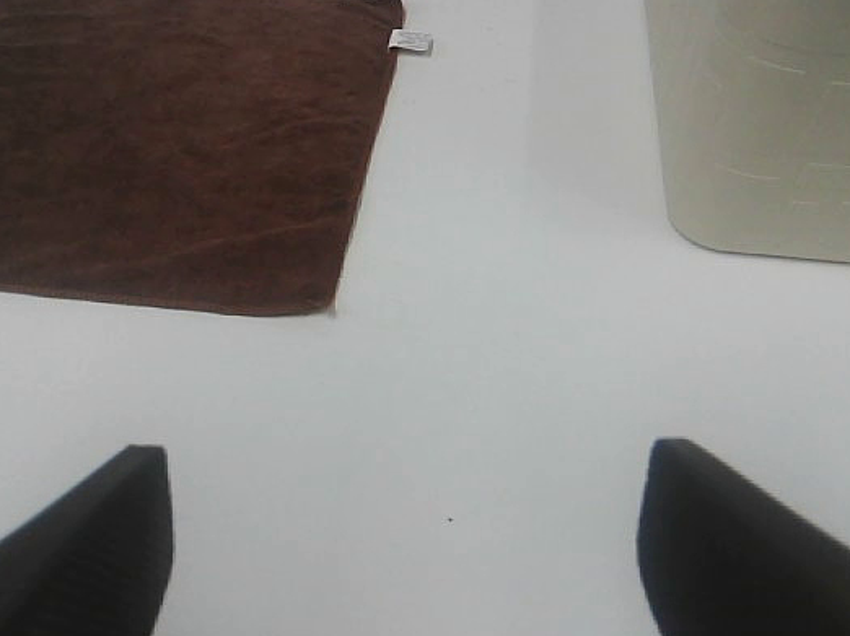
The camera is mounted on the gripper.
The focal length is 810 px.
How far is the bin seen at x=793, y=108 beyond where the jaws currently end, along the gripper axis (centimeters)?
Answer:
27.2 centimeters.
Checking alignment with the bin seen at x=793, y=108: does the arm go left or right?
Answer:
Confirmed: right.
